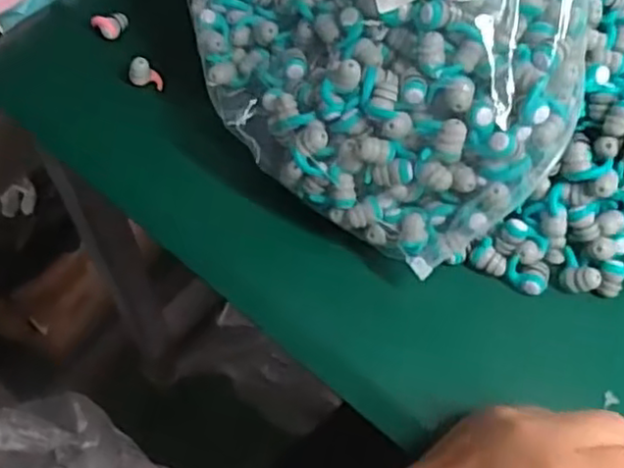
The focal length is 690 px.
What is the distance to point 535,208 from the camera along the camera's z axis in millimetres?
378

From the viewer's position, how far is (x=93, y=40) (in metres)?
0.449

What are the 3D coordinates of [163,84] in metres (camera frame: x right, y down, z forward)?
(-0.095, -0.095, 0.430)

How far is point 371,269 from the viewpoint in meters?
0.379

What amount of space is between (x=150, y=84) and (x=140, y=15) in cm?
6.4

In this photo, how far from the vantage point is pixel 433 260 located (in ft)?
1.191

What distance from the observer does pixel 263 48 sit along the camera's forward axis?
40.2cm

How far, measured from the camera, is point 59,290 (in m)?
0.895

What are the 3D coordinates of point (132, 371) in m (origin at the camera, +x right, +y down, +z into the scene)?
(-0.274, 0.210, 1.031)

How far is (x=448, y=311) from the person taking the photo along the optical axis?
0.384 m

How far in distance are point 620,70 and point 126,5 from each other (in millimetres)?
312

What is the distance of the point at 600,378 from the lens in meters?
0.380

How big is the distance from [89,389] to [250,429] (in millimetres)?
291

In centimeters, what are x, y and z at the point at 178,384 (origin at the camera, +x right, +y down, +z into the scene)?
(-21.3, 23.7, 107.7)

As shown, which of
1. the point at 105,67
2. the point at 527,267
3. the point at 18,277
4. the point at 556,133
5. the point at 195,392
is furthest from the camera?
the point at 195,392

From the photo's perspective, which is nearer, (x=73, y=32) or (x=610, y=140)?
(x=610, y=140)

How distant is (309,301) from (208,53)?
0.152 m

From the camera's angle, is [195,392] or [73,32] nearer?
[73,32]

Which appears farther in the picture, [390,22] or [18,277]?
[18,277]

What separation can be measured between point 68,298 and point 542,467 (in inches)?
30.99

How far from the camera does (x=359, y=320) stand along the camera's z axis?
37.3 centimetres

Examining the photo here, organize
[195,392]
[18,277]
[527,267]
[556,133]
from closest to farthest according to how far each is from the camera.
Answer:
1. [556,133]
2. [527,267]
3. [18,277]
4. [195,392]

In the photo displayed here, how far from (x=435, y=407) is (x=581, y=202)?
0.430 ft
